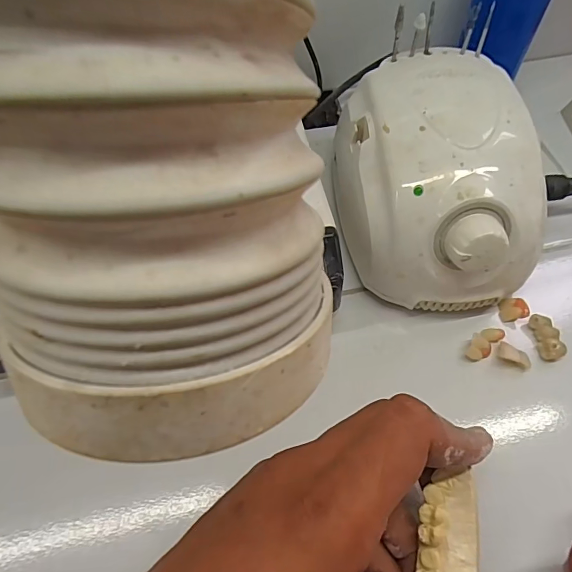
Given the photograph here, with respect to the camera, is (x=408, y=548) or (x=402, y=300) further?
(x=402, y=300)

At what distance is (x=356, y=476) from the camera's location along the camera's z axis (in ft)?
0.467

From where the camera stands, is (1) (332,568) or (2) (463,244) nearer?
(1) (332,568)

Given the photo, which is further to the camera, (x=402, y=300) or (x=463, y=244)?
(x=402, y=300)

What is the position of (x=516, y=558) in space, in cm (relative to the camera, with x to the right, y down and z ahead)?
(10.4, 12.3, 19.3)

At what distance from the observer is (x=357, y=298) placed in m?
0.263

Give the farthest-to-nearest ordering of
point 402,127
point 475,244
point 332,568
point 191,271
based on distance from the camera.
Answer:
point 402,127
point 475,244
point 332,568
point 191,271

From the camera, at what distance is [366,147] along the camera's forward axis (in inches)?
9.45

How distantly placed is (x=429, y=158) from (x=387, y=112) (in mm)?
38

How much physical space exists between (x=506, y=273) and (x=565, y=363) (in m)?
0.063

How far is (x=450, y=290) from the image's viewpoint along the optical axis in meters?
0.236

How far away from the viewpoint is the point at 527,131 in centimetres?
22.3

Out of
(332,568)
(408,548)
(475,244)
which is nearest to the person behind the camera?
(332,568)

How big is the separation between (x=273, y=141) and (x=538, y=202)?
0.208 m

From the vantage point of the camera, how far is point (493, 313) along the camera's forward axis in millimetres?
258

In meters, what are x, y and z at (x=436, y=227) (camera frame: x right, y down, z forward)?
(0.076, -0.030, 0.217)

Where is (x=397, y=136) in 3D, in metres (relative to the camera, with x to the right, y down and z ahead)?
(0.059, -0.078, 0.225)

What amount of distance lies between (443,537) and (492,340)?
0.373 ft

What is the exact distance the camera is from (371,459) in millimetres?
145

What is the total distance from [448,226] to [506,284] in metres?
0.052

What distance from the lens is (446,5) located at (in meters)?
0.322

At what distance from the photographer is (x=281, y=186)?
0.201ft

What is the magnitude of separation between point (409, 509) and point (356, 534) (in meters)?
0.060
